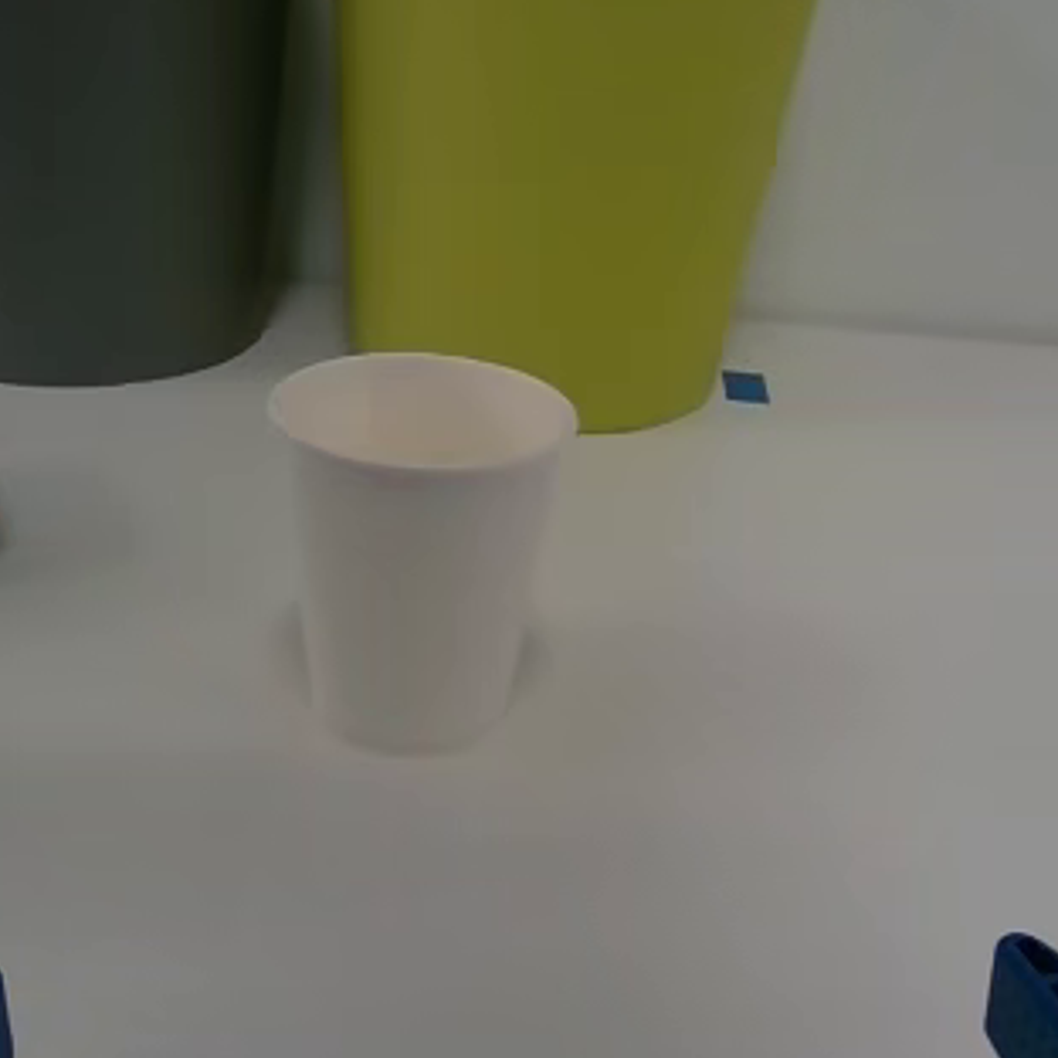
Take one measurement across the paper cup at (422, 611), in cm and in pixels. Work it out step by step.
Actual size ≈ 10.1 cm
Edges: (422, 354), (422, 754)
Size in the image = 754 − 354 = 400 px
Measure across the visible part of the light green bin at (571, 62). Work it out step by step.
Actual size ≈ 16.8 cm
Edges: (337, 57), (785, 114)
Size in the image = √((785 − 337)² + (114 − 57)²) = 452 px
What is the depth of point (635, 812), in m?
0.320
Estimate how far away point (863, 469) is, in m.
0.518
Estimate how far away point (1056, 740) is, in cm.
36.0
